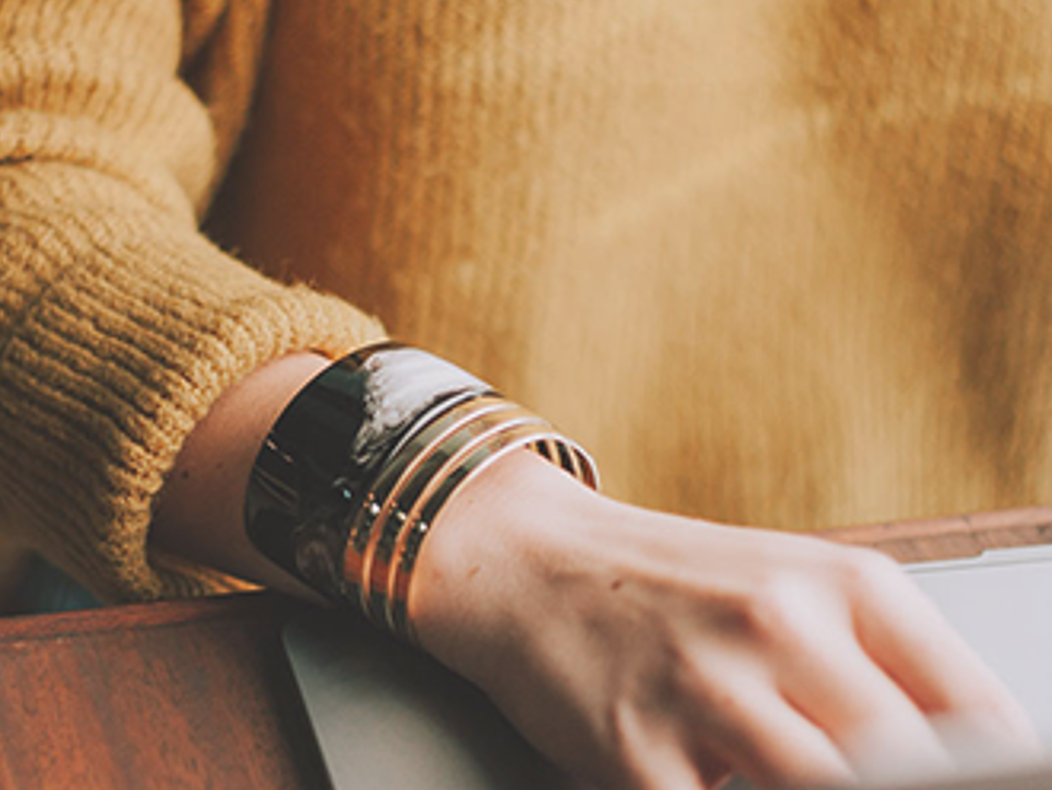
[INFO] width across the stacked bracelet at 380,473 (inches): 2.8
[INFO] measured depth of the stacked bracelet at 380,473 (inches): 22.8
